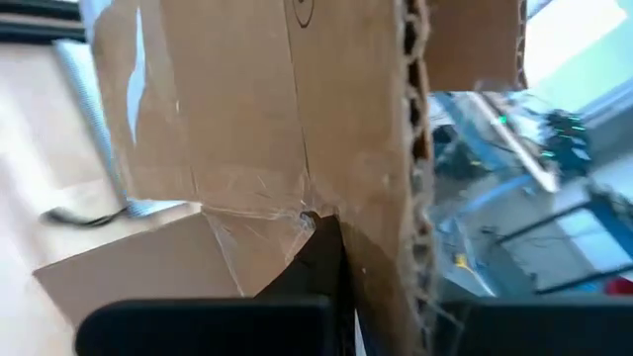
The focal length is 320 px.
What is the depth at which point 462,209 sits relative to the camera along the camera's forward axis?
98.57 inches

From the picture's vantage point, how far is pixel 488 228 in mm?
2772

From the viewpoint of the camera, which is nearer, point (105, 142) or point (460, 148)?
point (105, 142)

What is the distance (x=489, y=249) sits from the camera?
250.7 cm

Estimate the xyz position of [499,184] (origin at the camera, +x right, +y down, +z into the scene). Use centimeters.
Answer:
(133.7, 4.2, 231.3)

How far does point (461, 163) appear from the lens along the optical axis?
7.283 ft

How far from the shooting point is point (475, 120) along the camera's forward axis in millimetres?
2333

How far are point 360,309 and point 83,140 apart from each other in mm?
446

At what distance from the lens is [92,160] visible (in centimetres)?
39.2

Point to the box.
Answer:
(371, 169)

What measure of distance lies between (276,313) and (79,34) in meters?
0.59

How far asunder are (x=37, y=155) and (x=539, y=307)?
1.546 ft

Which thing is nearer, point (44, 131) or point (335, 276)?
point (335, 276)

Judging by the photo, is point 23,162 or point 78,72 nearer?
point 23,162

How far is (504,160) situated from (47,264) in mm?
2520

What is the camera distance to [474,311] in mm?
36

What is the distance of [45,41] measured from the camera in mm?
438

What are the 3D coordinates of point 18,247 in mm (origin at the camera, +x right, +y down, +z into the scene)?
(-288, 67, 308)
